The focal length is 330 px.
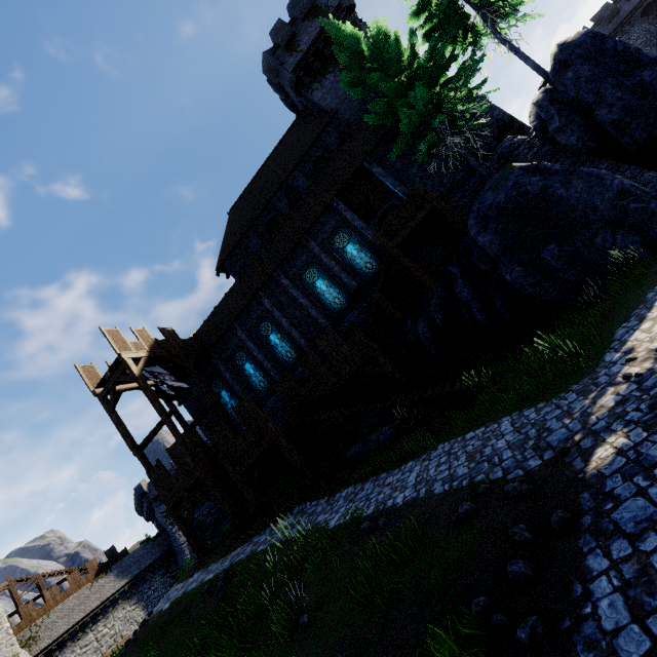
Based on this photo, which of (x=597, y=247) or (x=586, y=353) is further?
(x=597, y=247)

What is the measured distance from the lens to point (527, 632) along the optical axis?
3352 millimetres

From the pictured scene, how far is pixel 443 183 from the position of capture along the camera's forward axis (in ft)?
62.1

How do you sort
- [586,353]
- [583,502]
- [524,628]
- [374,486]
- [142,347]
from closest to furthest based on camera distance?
[524,628]
[583,502]
[586,353]
[374,486]
[142,347]

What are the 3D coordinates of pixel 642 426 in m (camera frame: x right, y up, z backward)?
(4.49, -1.40, -4.70)

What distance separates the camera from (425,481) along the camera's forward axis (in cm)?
820

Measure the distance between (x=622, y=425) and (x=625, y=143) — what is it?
1606cm

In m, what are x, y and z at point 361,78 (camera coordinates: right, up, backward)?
(1.76, 13.17, -17.31)

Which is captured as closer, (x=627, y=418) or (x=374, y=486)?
(x=627, y=418)

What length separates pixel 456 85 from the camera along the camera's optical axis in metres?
15.4

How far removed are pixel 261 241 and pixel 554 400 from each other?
23.5 metres

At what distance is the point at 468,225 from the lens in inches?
594

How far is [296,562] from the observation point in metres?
8.54

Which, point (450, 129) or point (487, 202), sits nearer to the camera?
point (487, 202)

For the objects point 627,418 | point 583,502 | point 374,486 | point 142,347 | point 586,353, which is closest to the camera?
point 583,502

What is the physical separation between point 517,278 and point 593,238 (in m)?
3.02

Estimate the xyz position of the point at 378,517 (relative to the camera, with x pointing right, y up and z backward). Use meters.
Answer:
(1.23, -4.67, -8.10)

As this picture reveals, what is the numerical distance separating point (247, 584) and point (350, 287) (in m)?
15.5

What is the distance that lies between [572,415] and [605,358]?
7.03 feet

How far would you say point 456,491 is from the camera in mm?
6934

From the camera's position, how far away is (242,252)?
2750 cm

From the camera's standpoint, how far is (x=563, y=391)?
7836 mm

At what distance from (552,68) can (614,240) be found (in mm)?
8857
